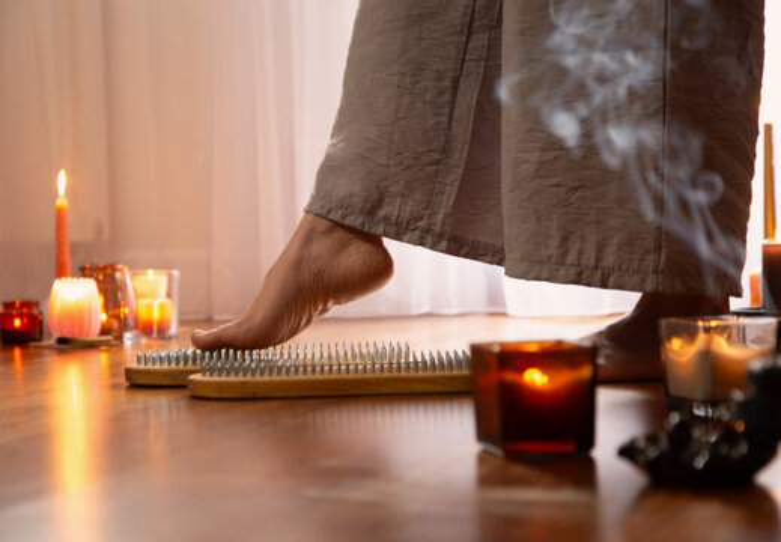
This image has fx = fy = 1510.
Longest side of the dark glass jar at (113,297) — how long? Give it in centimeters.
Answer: My estimate is 9.7 centimeters.
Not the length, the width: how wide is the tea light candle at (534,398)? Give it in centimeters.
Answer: Close to 7.4 centimeters.
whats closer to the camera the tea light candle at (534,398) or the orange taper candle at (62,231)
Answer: The tea light candle is nearer.
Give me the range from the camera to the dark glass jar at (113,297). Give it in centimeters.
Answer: Approximately 196.2 centimeters.
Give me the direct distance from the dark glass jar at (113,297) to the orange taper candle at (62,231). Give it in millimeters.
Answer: Just about 107 millimeters.
